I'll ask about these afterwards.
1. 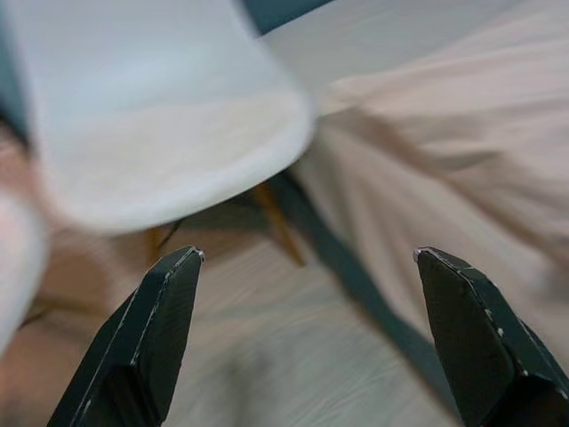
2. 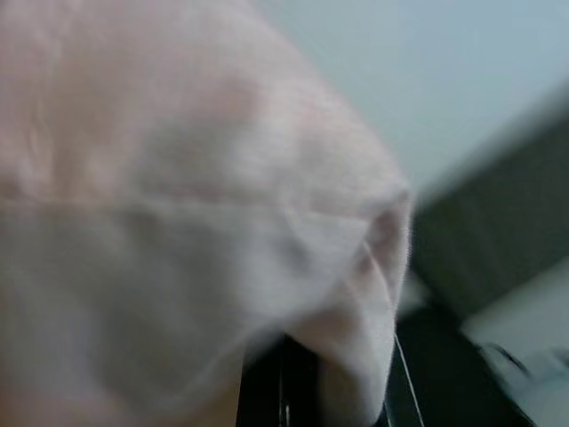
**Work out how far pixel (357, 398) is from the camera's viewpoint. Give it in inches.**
2.4 in

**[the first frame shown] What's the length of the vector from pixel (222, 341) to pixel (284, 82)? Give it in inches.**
23.0 in

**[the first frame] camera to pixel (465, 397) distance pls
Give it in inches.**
3.2 in

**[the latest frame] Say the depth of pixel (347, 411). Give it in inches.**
2.5 in

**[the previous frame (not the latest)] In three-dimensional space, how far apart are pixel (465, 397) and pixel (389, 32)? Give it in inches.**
36.5 in

